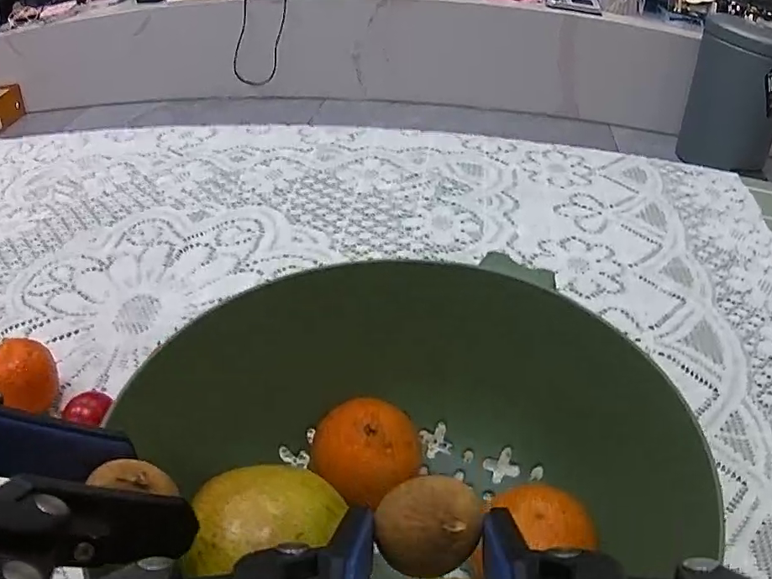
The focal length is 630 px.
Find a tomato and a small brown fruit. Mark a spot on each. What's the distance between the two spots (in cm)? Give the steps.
Tomato: pixel (86, 408), depth ≈ 26.7 cm
Small brown fruit: pixel (428, 522), depth ≈ 14.2 cm
Offset in the image plane ≈ 16.3 cm
Depth offset = 26.7 - 14.2 = 12.5 cm
Total distance = √(offset in the image plane² + depth offset²) = √(16.3² + 12.5²) = 20.5 cm
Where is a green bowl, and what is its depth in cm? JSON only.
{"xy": [497, 366], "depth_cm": 26.2}
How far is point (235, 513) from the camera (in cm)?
19.1
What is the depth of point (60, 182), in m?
0.475
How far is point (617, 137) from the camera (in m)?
1.574
